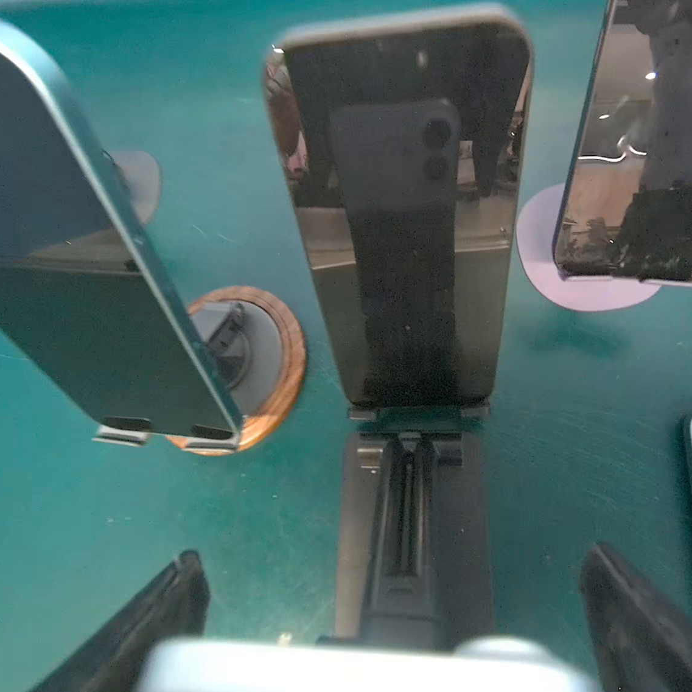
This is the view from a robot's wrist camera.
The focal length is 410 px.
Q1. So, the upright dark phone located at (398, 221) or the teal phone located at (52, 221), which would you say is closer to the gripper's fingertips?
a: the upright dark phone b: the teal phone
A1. a: the upright dark phone

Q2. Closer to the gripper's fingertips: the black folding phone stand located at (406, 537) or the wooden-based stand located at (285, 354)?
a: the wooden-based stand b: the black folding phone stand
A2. b: the black folding phone stand

